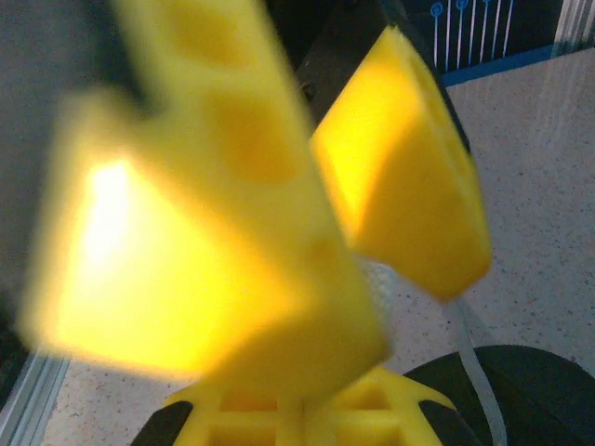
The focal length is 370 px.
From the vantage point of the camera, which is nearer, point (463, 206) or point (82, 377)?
point (463, 206)

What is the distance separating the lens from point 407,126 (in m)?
0.086

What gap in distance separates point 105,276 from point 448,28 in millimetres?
632

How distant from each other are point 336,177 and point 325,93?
0.077 feet

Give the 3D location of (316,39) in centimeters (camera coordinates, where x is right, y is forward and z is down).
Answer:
(0.5, 10.0, -5.2)

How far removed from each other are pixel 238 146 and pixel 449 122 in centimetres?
7.6

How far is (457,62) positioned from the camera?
1.874 ft

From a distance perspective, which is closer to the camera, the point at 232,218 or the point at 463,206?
the point at 232,218

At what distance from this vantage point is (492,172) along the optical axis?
1.231ft

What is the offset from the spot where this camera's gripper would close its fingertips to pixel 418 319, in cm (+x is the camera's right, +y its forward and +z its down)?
(9.0, 18.4, 3.6)

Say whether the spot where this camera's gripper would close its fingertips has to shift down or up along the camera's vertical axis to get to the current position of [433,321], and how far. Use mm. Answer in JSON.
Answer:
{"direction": "down", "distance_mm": 37}

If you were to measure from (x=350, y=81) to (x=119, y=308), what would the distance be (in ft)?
0.268

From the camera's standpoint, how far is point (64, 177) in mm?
31

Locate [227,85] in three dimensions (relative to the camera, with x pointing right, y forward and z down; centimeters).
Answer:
(-0.8, 3.8, -1.5)

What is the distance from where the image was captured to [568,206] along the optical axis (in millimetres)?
321

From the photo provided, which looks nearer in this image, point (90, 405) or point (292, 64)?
point (292, 64)

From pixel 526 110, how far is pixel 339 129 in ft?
1.477

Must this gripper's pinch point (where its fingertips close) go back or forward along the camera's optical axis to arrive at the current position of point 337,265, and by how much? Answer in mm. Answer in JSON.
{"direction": "back", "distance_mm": 54}

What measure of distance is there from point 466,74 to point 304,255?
63.1 cm

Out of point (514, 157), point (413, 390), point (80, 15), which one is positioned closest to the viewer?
point (80, 15)

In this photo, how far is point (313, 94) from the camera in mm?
103

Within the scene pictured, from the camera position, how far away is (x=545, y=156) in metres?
0.374

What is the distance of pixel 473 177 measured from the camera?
9.2 cm

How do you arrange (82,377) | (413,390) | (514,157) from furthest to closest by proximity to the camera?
(514,157) → (82,377) → (413,390)

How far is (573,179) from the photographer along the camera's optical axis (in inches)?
13.51

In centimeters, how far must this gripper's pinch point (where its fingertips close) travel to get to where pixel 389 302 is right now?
21.5

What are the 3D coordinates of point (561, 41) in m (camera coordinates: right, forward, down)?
(0.407, 0.558, -0.287)
